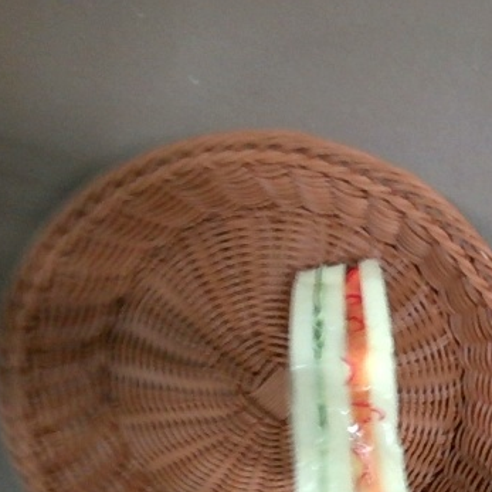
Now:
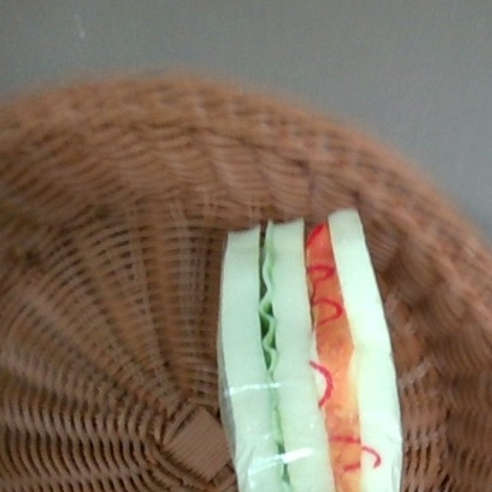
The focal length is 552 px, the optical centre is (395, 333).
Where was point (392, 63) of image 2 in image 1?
[428, 108]
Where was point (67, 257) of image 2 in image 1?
[182, 250]
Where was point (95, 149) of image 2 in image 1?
[217, 178]
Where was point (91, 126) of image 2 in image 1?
[219, 164]
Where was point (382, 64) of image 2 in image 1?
[421, 109]
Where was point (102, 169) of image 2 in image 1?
[217, 188]
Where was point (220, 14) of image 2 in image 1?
[300, 70]
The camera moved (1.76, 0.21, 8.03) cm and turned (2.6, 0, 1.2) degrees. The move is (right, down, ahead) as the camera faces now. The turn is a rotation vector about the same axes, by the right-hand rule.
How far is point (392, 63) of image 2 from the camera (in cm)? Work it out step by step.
In image 1: (428, 108)
Lens distortion: small
Without the rotation = (428, 108) rotated by (-2.6, 0, -1.2) degrees = (423, 136)
Shift in y = 136 - 63 = 73 px
Pixels from centre = 136 - 333 = -197 px
Depth = (focal length * move down - pixels from centre * move ahead) / shift = (552 * 0.21 - (-197) * 8.03) / 73 = (115.92 - (-1581.91)) / 73 = 1697.83 / 73 = 23.3 cm
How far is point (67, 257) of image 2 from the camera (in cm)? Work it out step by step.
In image 1: (182, 250)
Lens distortion: small
Without the rotation = (182, 250) rotated by (-2.6, 0, -1.2) degrees = (182, 280)
Shift in x = 182 - 67 = 115 px
Pixels from centre = 182 - 395 = -213 px
Depth = (focal length * move right - pixels from centre * move ahead) / shift = (552 * 1.76 - (-213) * 8.03) / 115 = (971.52 - (-1710.39)) / 115 = 2681.91 / 115 = 23.3 cm
